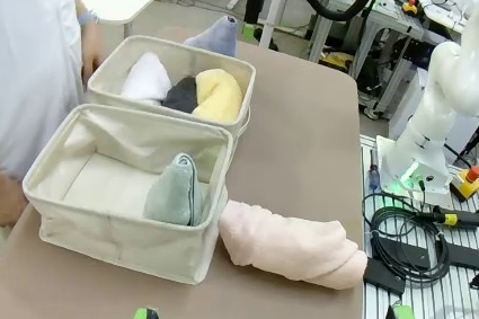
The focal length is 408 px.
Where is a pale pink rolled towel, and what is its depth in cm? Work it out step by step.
Location: (293, 249)
Edges: (218, 230), (366, 262)
Size in pixels = √((366 − 218)² + (262 − 230)²) = 151 px
Real size ≈ 23.5 cm
Distance from the camera = focal length × real size / size in pixels = 408 × 23.5 / 151 = 63.5 cm
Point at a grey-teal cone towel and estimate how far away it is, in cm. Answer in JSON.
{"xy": [175, 192], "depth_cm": 50.1}
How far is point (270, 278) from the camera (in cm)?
65.3
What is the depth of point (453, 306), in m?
0.882
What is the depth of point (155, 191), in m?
0.529
